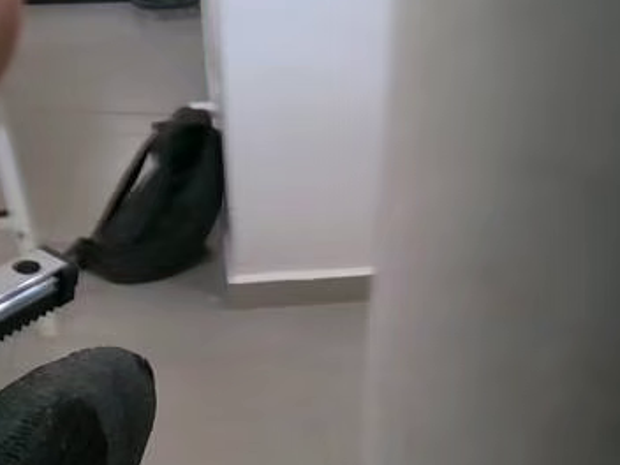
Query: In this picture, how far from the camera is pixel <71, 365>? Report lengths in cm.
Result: approximately 8.6 cm
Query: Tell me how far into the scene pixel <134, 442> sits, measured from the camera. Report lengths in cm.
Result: approximately 8.4 cm
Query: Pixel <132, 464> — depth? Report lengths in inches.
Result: approximately 3.3 in
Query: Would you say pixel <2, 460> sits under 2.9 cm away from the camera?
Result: nope
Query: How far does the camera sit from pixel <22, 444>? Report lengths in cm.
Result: approximately 6.6 cm
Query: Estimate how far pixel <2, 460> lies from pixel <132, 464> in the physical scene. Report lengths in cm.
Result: approximately 2.2 cm
